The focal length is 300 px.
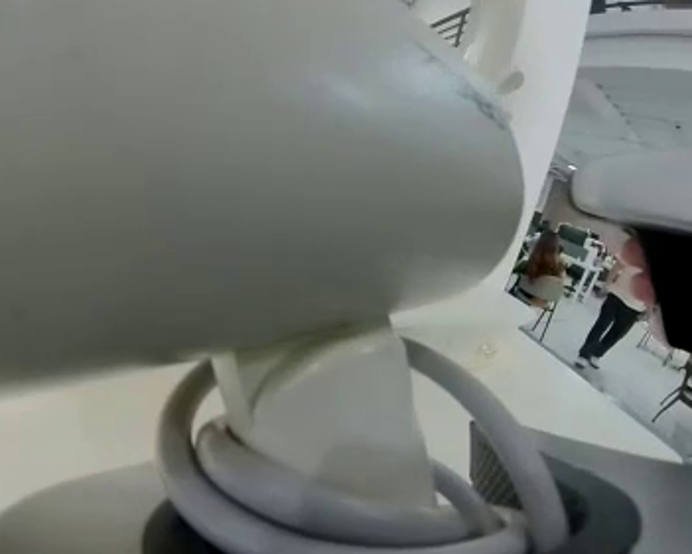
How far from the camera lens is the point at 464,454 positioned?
9.51 inches

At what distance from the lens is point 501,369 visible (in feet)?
1.247

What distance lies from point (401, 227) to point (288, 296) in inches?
1.15

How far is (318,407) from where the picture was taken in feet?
0.234

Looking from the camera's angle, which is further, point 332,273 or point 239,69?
point 332,273

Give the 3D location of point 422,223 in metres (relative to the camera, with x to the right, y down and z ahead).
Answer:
(0.018, -0.013, 0.068)

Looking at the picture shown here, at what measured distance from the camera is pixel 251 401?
7.1cm

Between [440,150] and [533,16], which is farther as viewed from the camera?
[533,16]

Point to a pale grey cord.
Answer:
(340, 515)

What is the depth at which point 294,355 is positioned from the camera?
7.5 cm

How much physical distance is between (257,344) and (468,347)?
1.114 ft

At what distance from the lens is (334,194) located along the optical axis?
5.7 cm

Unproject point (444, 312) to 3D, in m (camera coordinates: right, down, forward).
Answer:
(0.106, 0.039, 0.308)

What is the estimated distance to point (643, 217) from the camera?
7.9 cm

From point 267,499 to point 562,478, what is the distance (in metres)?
0.072

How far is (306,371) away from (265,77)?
63mm

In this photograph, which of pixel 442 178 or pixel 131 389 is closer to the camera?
pixel 442 178

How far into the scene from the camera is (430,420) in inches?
10.99
